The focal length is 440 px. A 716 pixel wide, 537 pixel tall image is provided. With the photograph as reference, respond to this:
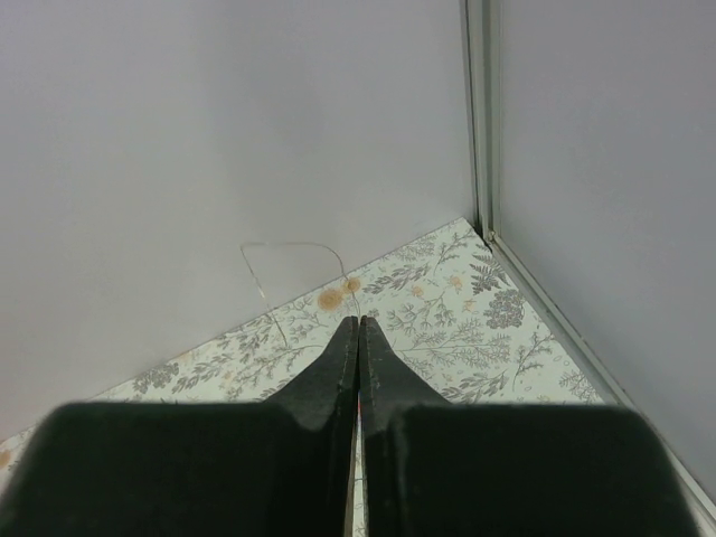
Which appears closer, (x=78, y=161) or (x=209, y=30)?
(x=209, y=30)

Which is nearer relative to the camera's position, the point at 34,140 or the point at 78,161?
the point at 34,140

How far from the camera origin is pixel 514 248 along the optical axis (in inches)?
26.75

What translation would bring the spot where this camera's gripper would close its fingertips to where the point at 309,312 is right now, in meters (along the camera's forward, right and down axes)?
(0.536, -0.081, 0.042)

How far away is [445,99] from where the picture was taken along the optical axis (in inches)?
20.73

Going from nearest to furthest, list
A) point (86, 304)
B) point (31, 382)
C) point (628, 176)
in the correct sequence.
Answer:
point (628, 176) < point (86, 304) < point (31, 382)

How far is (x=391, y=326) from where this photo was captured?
0.638 metres

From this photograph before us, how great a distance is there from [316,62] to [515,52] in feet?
0.665

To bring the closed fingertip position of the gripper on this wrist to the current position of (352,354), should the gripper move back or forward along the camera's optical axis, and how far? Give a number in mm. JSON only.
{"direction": "back", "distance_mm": 42}

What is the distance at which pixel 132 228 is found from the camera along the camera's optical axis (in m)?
0.496

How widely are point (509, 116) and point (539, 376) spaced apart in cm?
31.9

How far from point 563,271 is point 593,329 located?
0.271 ft

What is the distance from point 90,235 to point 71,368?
264mm

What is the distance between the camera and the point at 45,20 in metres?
0.333

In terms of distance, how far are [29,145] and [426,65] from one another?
1.315 ft

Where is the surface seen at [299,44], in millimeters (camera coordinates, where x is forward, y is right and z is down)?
(415, -60, -219)

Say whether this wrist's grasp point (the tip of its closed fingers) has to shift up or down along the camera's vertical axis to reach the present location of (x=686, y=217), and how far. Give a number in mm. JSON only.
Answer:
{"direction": "up", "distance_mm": 62}

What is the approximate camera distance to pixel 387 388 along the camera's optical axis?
8.5 cm

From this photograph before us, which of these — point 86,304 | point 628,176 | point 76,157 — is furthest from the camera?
point 86,304

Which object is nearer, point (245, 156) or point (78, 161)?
point (78, 161)

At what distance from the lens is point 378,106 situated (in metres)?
0.500

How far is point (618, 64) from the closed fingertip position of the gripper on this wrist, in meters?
0.318

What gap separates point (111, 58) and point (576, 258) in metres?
0.519

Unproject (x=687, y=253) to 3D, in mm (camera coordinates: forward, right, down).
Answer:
(348, 261, -16)

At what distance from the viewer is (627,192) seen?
384 mm

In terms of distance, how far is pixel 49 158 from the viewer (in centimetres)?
40.7

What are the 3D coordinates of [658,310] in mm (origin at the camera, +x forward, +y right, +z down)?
(416, 284, 36)
